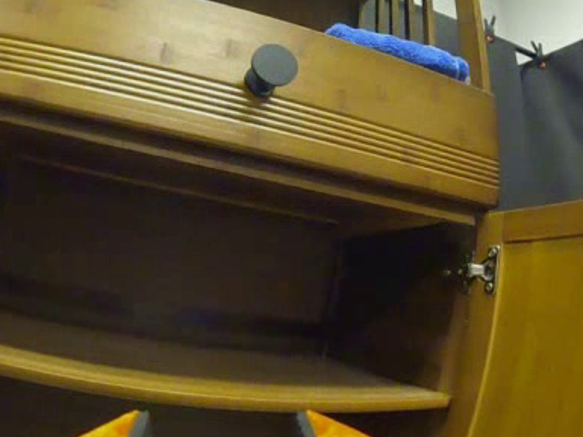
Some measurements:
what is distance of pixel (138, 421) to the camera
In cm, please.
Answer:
13.4 centimeters, roughly.
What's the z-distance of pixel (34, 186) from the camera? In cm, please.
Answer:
64.1 centimeters.
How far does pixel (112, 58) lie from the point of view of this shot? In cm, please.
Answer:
Somewhere near 36.7 centimeters.
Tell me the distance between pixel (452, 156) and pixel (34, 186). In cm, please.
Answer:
It comes to 56.8 centimeters.
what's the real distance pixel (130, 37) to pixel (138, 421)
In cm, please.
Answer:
Close to 36.1 centimeters.
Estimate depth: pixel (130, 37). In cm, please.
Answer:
Looks like 37.6 centimeters.
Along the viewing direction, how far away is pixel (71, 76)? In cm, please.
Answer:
Looks like 35.1 centimeters.
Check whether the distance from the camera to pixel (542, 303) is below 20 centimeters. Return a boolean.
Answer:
false
